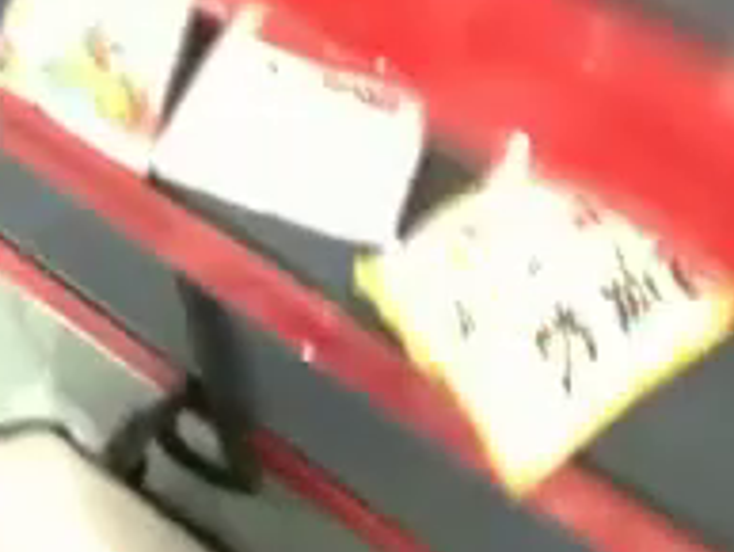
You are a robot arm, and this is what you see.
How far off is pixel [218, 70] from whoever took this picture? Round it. 68 centimetres
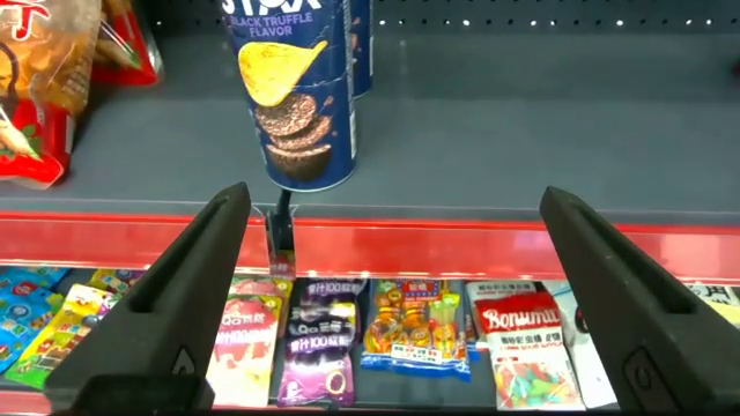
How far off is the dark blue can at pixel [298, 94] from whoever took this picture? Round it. 21 centimetres
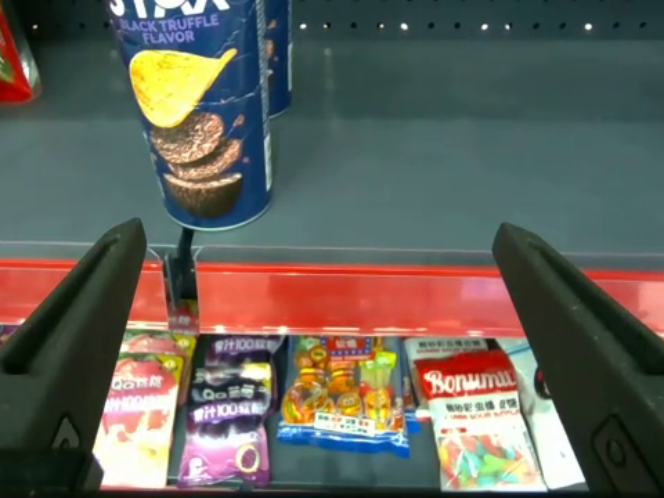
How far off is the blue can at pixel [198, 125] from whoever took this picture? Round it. 21 centimetres
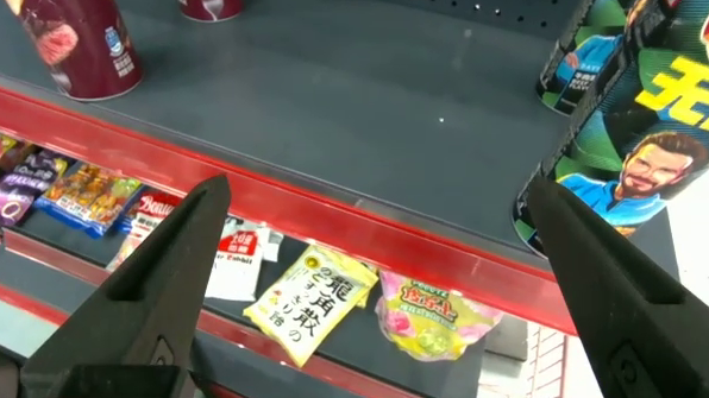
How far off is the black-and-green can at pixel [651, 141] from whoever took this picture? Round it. 17 centimetres
